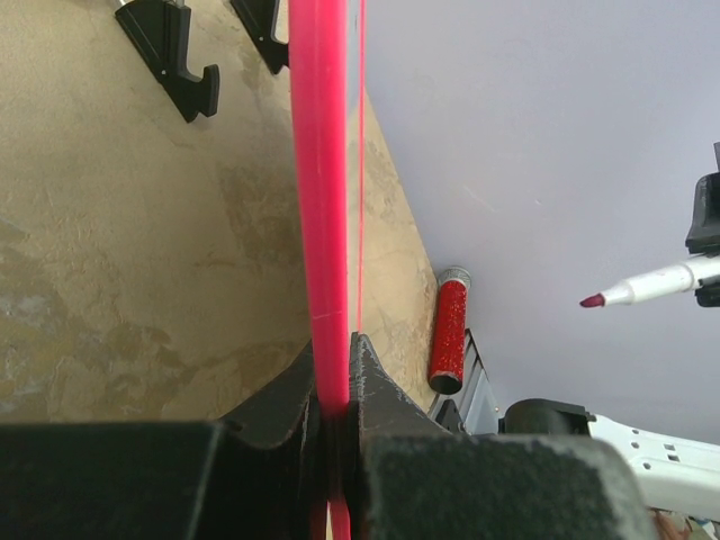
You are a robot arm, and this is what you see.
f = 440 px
> Can the hand, opened 0.8 inches, get around the red cylinder? True or false?
False.
> What is the depth value of the marker (inches)?
That's 5.2 inches.
> How far is the red cylinder from me, looking through this camera (inches)?
About 22.0 inches.
